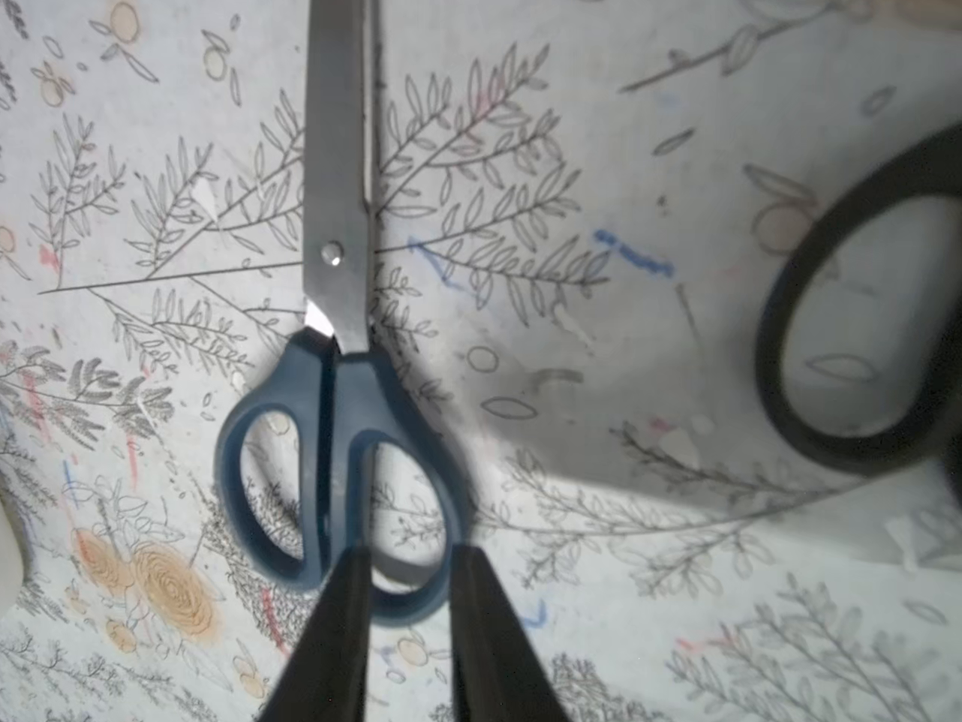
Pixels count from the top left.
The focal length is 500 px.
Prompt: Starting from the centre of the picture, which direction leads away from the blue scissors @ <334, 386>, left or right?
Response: Right

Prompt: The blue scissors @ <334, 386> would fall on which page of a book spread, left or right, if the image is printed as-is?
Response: Left

